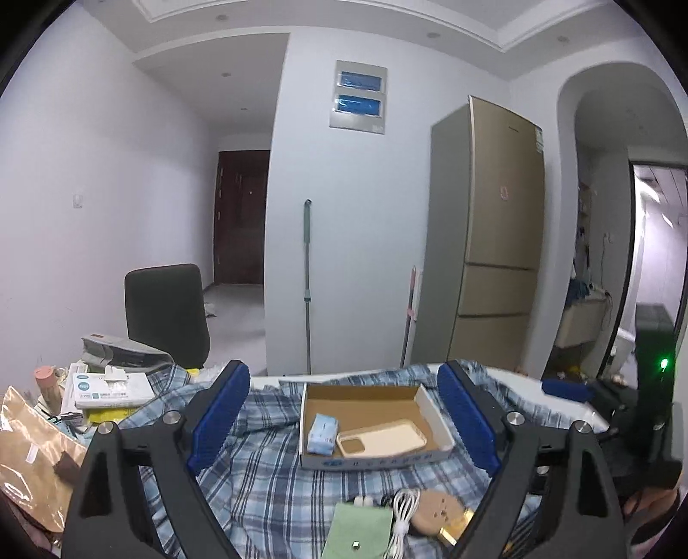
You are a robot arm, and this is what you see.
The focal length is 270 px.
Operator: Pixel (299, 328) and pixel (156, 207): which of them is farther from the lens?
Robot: pixel (156, 207)
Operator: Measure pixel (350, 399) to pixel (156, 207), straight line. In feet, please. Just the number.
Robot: 8
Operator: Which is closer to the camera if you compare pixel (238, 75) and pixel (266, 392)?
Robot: pixel (266, 392)
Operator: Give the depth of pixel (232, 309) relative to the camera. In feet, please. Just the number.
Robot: 10
